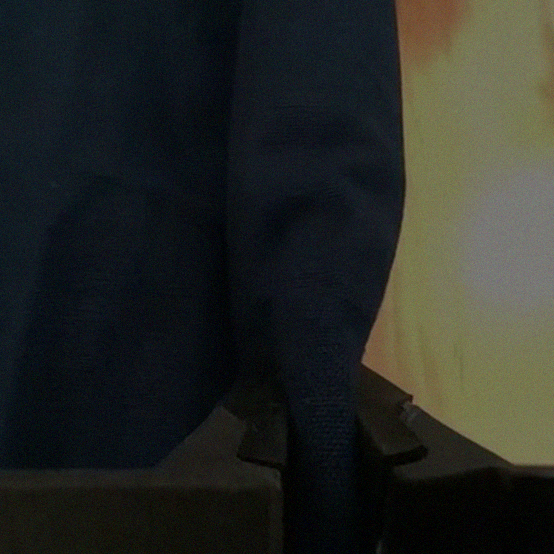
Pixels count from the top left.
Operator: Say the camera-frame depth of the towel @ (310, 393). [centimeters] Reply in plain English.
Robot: The towel @ (310, 393) appears at a camera distance of 8.0 centimetres.
